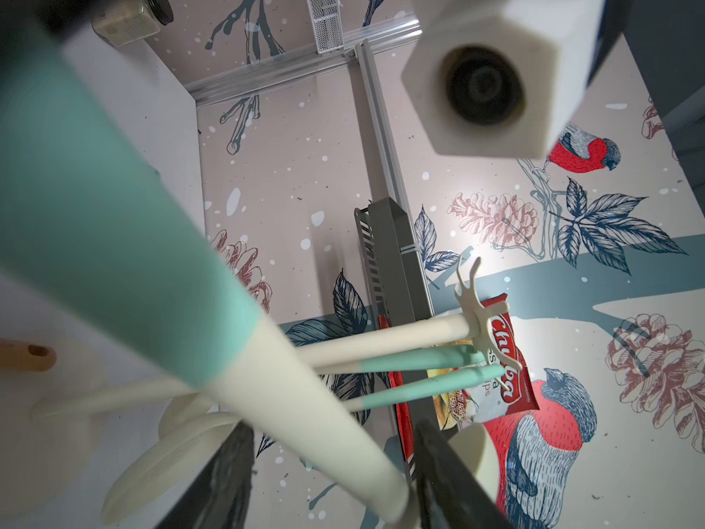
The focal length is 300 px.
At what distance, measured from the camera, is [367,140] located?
2.188ft

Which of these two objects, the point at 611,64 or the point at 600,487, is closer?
the point at 600,487

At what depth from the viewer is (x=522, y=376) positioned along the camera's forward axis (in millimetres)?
503

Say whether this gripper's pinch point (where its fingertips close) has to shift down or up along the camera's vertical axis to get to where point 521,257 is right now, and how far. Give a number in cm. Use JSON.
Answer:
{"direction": "up", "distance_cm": 6.3}

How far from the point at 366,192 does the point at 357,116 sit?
172 millimetres

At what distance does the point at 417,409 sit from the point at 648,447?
1.415ft

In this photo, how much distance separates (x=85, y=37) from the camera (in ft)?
1.27

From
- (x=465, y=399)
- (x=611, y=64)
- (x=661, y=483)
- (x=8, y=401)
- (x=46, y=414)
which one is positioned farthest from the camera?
(x=611, y=64)

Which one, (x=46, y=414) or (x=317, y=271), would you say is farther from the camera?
(x=317, y=271)

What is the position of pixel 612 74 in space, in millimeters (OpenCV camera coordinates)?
(526, -361, 639)

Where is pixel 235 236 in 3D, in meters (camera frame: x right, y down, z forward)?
(-0.269, -0.059, 0.658)

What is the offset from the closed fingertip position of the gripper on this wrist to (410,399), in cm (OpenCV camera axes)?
(4.9, 4.5, 13.4)

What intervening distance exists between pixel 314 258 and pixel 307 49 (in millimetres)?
452

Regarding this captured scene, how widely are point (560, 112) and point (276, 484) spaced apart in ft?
2.24

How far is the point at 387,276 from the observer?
44.7cm

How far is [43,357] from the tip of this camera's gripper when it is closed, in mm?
315

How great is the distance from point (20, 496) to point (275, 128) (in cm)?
68.1

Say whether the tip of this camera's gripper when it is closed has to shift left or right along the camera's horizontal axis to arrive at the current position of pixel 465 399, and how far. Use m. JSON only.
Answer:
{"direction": "right", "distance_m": 0.166}

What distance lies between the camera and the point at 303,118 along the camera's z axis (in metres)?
0.70

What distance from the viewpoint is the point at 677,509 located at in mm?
510

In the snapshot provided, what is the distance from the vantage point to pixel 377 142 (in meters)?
0.61

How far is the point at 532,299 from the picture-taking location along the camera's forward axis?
1.934 feet

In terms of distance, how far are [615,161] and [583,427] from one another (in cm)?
47.0

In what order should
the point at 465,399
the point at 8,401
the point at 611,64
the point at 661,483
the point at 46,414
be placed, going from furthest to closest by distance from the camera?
the point at 611,64
the point at 661,483
the point at 465,399
the point at 46,414
the point at 8,401

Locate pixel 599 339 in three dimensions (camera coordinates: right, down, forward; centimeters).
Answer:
(43.9, 12.5, 56.6)

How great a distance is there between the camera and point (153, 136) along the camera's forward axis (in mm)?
494

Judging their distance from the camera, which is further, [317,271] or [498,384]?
[317,271]
